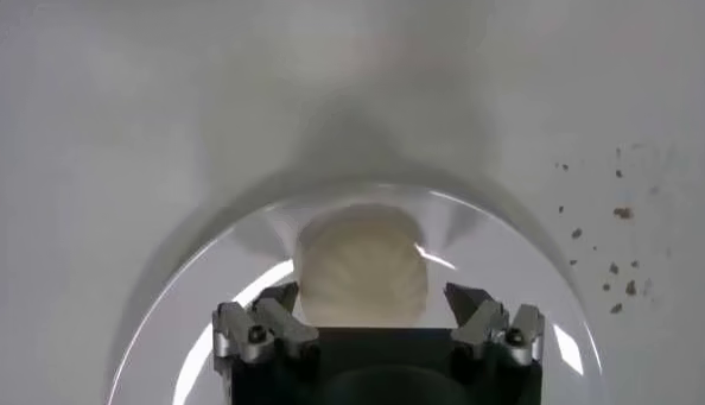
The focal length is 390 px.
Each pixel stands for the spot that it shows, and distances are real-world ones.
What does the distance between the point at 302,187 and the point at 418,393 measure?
0.162 m

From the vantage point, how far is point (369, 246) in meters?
0.232

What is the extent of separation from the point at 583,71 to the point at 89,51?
1.105 feet

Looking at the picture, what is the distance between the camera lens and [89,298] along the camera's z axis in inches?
9.54

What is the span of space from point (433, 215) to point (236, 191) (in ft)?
0.420

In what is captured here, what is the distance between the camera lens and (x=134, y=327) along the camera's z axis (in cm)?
24.6

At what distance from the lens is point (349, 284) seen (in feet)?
0.740

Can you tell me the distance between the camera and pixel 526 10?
27.5cm

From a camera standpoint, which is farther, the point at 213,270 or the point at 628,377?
the point at 628,377

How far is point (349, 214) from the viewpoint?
24.4 cm

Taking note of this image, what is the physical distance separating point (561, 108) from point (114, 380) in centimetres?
34.3

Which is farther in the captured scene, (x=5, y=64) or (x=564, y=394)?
(x=564, y=394)

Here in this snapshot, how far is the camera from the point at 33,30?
24.1 cm

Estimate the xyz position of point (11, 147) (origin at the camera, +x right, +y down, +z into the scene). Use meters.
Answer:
(-0.211, -0.034, 0.239)

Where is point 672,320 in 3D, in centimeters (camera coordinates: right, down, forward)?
(23.9, 8.8, 28.8)

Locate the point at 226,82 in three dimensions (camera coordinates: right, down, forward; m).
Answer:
(-0.083, -0.078, 0.253)

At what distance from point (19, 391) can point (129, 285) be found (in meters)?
0.088

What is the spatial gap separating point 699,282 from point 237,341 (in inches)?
13.23

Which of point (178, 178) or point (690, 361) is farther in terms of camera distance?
point (690, 361)

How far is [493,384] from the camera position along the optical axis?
0.450 feet

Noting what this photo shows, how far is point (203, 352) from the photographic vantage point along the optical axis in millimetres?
242
